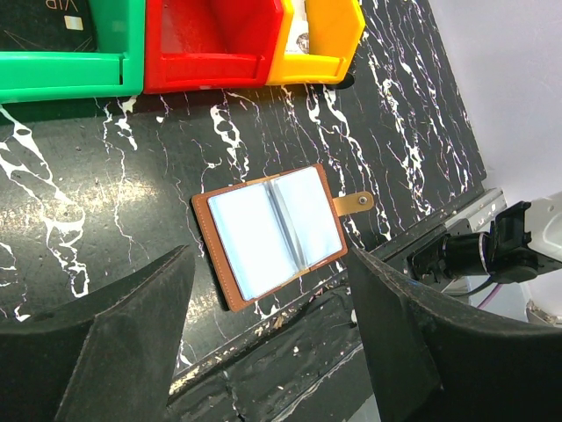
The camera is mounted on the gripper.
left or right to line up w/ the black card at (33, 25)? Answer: Looks like left.
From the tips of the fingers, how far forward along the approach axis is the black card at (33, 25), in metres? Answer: Estimated 0.164 m.
